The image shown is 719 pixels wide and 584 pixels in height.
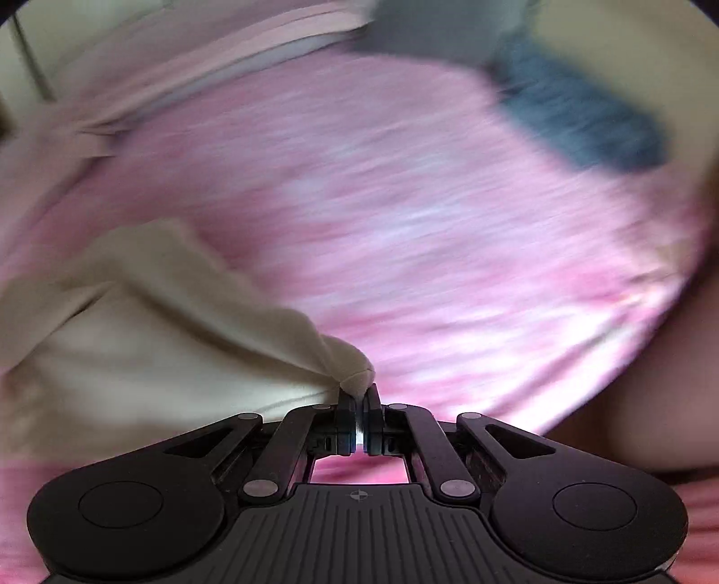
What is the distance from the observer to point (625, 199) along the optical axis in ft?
1.08

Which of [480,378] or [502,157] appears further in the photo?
[502,157]

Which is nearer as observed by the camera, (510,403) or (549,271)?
(510,403)

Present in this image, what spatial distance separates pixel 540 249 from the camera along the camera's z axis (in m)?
0.30

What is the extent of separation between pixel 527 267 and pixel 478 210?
0.09 m

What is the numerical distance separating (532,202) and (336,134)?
0.792 ft

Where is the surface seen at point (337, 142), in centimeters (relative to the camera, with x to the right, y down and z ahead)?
(-2.2, -19.1, 34.8)

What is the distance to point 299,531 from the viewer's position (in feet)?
0.15

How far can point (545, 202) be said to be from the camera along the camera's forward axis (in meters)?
0.34

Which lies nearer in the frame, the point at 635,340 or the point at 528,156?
the point at 635,340

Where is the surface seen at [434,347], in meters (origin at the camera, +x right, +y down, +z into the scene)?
(0.063, 0.030, 0.261)

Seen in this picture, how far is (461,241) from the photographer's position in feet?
1.03

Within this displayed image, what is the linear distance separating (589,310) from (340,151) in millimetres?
310

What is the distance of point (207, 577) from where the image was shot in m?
0.03

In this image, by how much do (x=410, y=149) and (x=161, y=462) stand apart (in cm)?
39.3

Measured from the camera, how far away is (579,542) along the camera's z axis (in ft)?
0.12

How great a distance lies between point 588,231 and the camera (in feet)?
1.01

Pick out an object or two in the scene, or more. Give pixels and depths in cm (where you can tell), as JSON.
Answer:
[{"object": "dark blue-grey cloth", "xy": [580, 121], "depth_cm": 36.8}, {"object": "bedspread", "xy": [427, 202]}, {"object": "cream garment", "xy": [135, 324]}]
